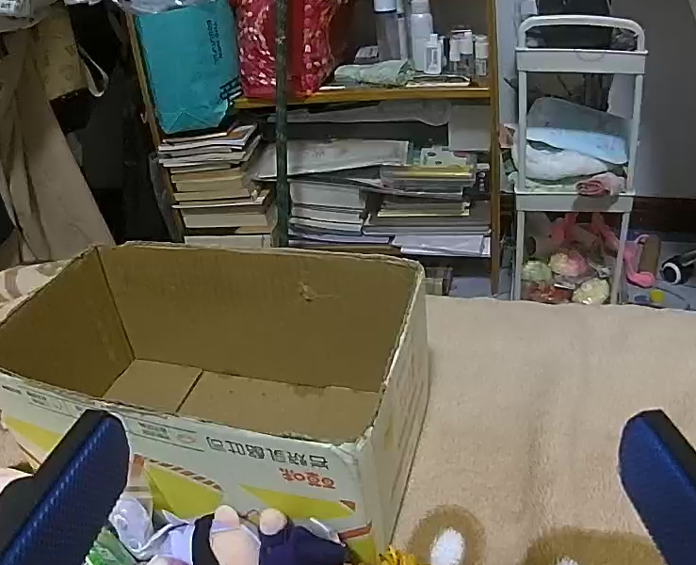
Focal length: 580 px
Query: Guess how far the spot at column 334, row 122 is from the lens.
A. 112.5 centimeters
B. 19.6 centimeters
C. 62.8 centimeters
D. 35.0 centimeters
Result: A
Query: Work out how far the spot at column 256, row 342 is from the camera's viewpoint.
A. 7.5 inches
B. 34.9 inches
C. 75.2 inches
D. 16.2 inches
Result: D
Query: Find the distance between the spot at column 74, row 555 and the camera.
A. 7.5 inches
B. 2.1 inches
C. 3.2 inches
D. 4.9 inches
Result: C
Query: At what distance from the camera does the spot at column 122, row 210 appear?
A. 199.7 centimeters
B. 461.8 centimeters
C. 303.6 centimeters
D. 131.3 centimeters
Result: D
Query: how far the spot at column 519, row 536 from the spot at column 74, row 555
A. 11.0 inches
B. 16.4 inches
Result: A
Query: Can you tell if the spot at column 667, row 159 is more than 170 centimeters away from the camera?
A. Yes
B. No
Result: B
